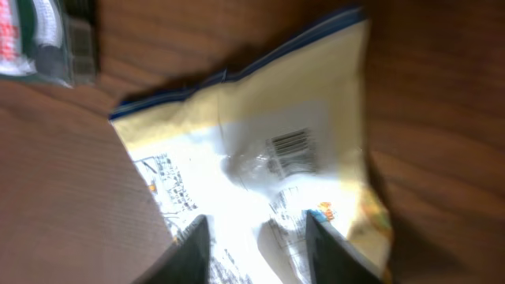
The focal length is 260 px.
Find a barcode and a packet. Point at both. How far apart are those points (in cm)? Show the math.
Barcode: pixel (292, 146), depth: about 13.5 cm
Packet: pixel (242, 142), depth: about 13.6 cm
Difference in the image plane: about 2.6 cm
Depth difference = 13.6 - 13.5 = 0.1 cm
Straight-line distance = sqrt(difference in the image plane^2 + depth difference^2) = sqrt(2.6^2 + 0.1^2) = 2.6 cm
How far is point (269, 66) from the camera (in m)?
0.131
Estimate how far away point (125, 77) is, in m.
0.149
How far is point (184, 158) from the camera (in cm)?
14.5
